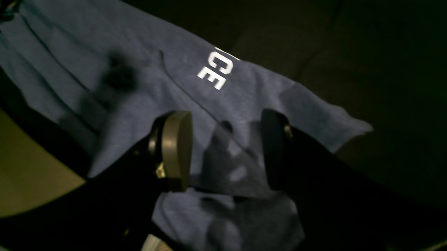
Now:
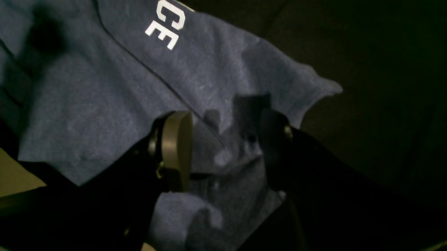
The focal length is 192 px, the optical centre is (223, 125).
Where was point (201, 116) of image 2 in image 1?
[243, 146]
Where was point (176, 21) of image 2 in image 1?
[224, 67]
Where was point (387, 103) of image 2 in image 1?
[415, 137]
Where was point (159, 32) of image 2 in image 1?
[209, 75]
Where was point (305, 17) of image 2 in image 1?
[331, 59]
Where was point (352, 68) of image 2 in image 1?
[378, 103]
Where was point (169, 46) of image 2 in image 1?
[217, 87]
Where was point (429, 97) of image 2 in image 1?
out of view
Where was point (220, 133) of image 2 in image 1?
[260, 162]
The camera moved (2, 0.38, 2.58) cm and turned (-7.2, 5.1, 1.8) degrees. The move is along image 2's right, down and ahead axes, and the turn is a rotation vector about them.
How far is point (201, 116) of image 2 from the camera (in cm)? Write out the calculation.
In image 1: (243, 146)
Lens distortion: small
Without the rotation = (243, 146) rotated by (7.2, -5.1, -1.8) degrees = (226, 121)
Parallax in x = 226 − 201 = 25 px
Pixels from centre = 226 − 223 = 3 px
Depth = (focal length × move right − pixels from centre × move ahead) / parallax = (192 × 2 − 3 × 2.58) / 25 = (384 − 7.74) / 25 = 376.26 / 25 = 15.1 cm
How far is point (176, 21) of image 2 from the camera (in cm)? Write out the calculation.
In image 1: (224, 67)
Lens distortion: small
Without the rotation = (224, 67) rotated by (7.2, -5.1, -1.8) degrees = (204, 39)
Parallax in x = 204 − 176 = 28 px
Pixels from centre = 204 − 223 = -19 px
Depth = (focal length × move right − pixels from centre × move ahead) / parallax = (192 × 2 − (-19) × 2.58) / 28 = (384 − (-49.02)) / 28 = 433.02 / 28 = 15.5 cm
